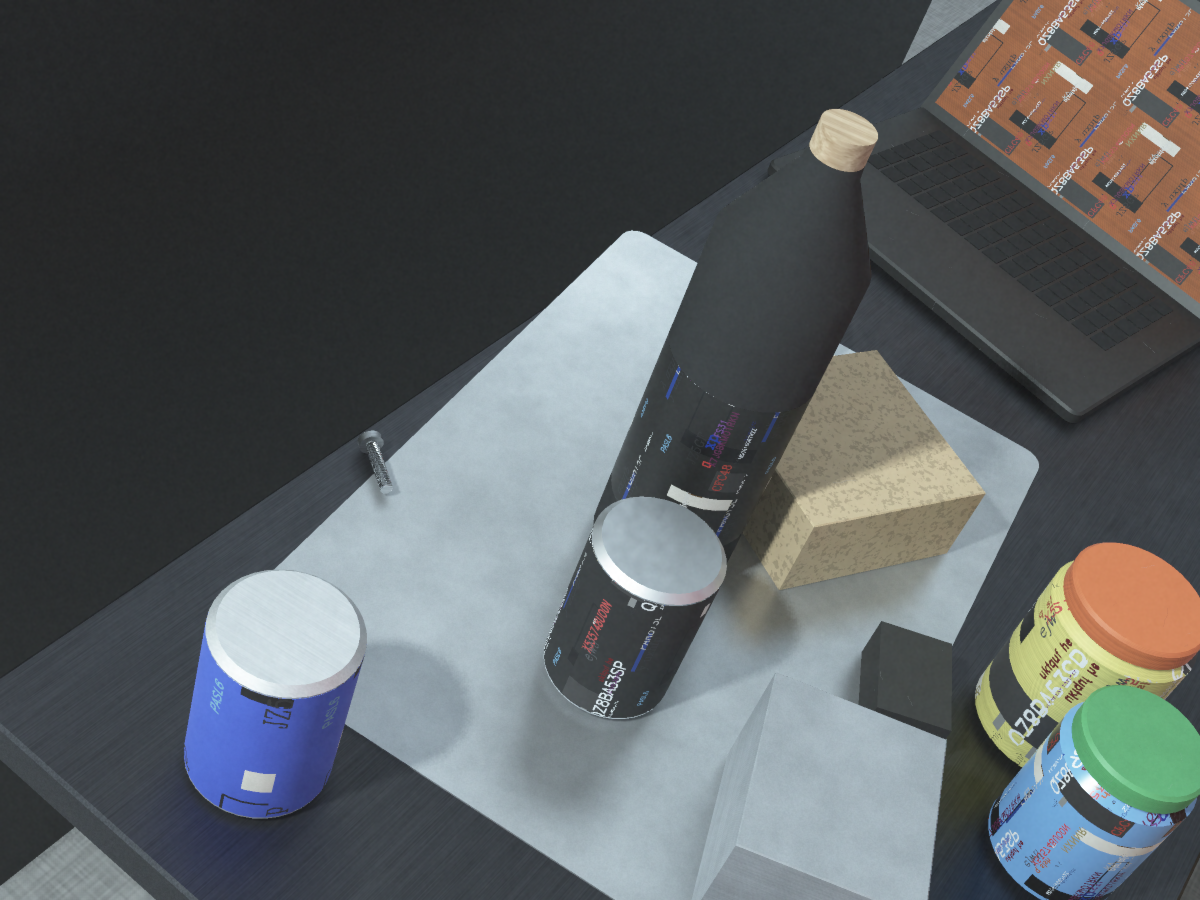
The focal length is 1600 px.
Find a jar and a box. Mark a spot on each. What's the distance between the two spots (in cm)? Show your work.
Jar: at (1097, 795), depth ≈ 82.5 cm
Box: at (860, 482), depth ≈ 99.4 cm
Difference in the image plane ≈ 18.4 cm
Depth difference = 99.4 − 82.5 = 16.9 cm
Straight-line distance = √(difference in the image plane² + depth difference²) = √(18.4² + 16.9²) = 25.0 cm
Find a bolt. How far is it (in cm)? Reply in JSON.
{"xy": [373, 448], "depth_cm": 96.9}
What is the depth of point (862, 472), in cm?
100.1
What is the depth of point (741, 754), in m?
0.848
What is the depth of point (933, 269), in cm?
127.5
